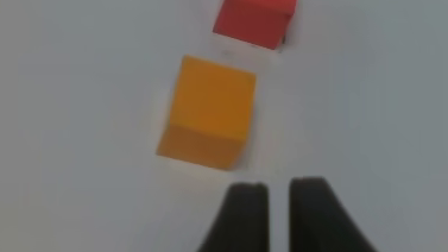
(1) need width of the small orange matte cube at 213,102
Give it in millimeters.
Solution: Approximately 39 millimetres
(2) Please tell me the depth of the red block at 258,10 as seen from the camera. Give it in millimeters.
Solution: Approximately 405 millimetres
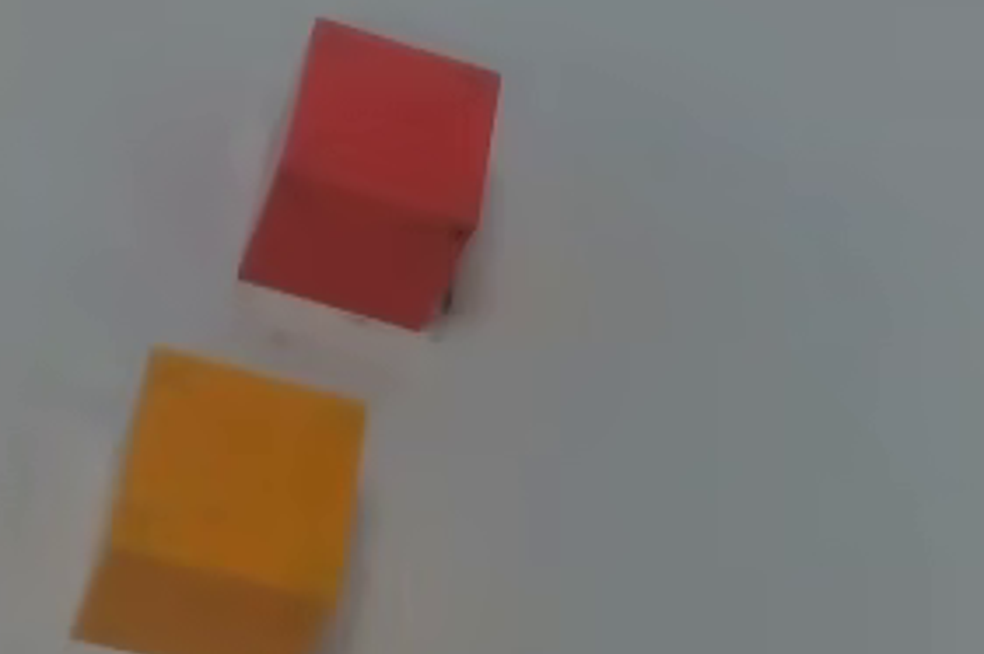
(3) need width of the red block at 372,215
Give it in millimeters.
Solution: Approximately 40 millimetres
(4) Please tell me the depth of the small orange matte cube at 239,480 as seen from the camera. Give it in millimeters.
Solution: Approximately 356 millimetres
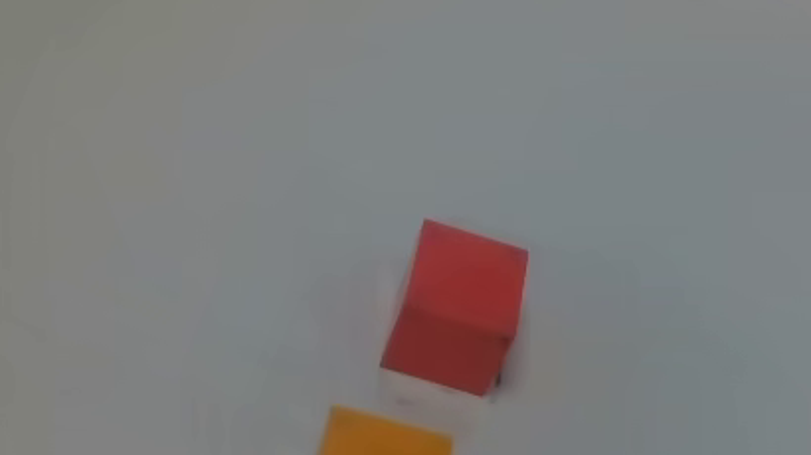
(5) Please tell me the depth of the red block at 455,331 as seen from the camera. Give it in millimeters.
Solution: Approximately 405 millimetres
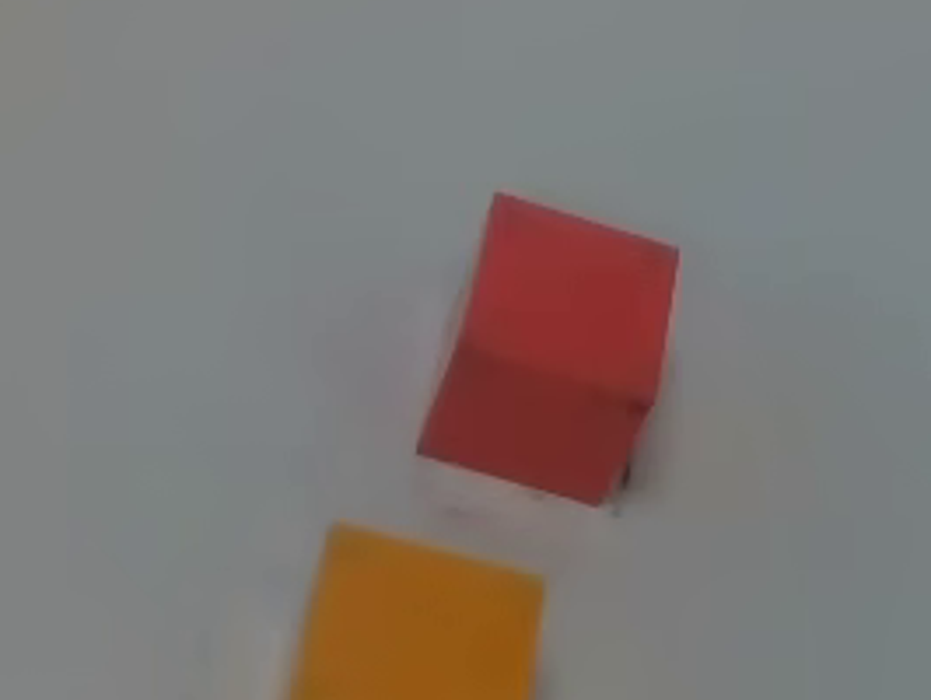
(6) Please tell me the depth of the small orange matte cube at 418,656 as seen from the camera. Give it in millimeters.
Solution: Approximately 356 millimetres
